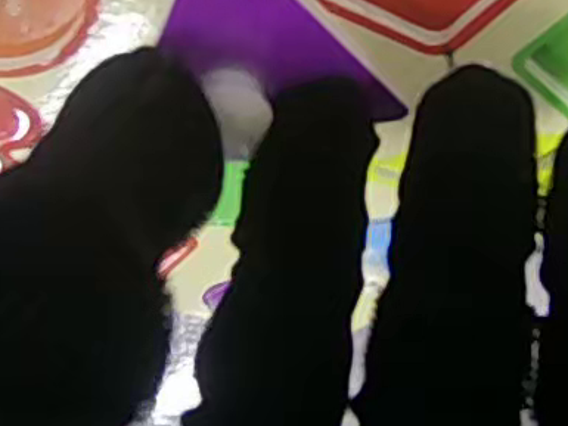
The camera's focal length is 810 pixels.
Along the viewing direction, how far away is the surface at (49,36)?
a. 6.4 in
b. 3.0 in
a.
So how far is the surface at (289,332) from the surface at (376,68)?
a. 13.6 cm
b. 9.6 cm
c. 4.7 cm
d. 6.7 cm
d.
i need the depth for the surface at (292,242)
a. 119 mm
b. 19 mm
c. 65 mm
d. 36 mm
a.
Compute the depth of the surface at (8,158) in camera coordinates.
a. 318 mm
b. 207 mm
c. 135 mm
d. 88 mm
b.
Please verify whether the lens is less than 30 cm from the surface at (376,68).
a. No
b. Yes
b.
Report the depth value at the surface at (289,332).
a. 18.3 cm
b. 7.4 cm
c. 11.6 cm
c.
